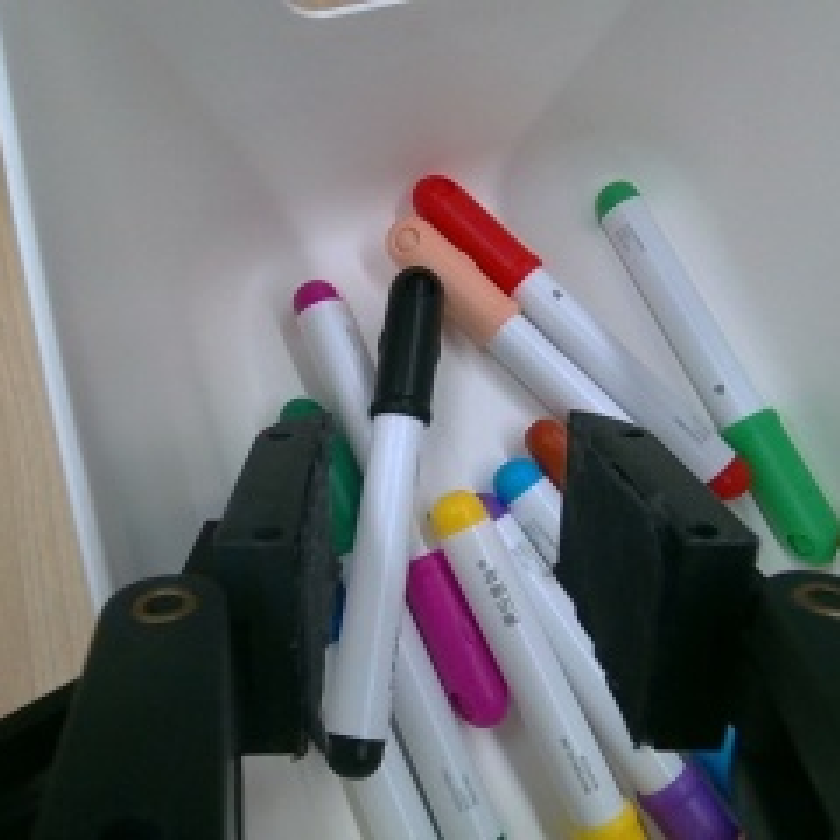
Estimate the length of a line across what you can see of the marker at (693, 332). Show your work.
Physical size ≈ 13.2 cm
Edges: (607, 185), (826, 560)
Size in the image = sqrt((826 - 607)^2 + (560 - 185)^2) = 434 px
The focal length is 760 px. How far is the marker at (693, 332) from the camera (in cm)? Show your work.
Distance = focal length * physical size / size in the image = 760 * 13.2 / 434 = 23.1 cm
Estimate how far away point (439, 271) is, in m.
0.229
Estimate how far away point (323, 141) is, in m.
0.213
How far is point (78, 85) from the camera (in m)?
0.126
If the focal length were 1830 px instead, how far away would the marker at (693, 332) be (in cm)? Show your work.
Distance = focal length * physical size / size in the image = 1830 * 13.2 / 434 = 55.7 cm
